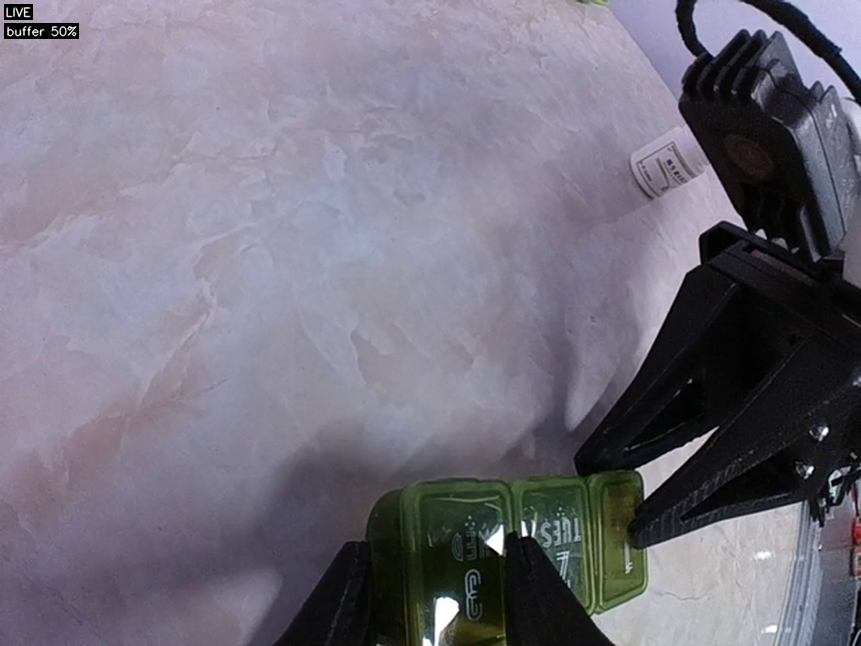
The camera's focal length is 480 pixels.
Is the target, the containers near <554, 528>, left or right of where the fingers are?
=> Right.
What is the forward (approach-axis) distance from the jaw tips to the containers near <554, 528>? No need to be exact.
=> 11 millimetres.
